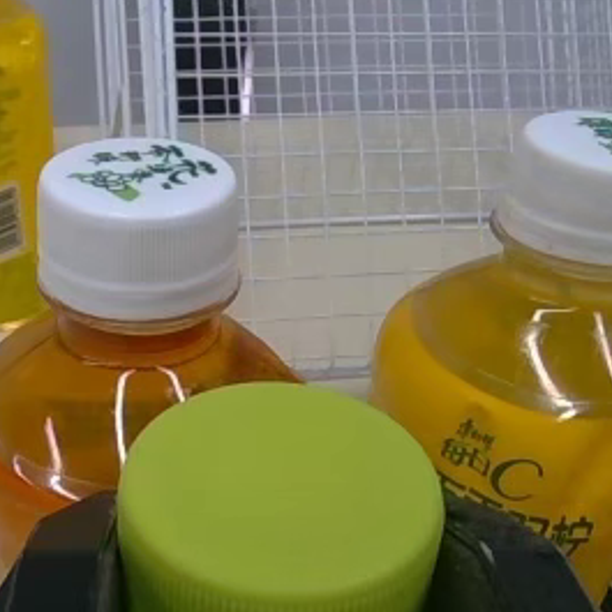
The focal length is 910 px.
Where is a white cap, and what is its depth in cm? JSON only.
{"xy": [139, 211], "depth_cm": 11.3}
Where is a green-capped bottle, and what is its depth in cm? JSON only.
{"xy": [282, 511], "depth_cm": 8.3}
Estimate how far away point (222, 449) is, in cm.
9.1
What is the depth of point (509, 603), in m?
0.071
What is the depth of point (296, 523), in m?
0.082
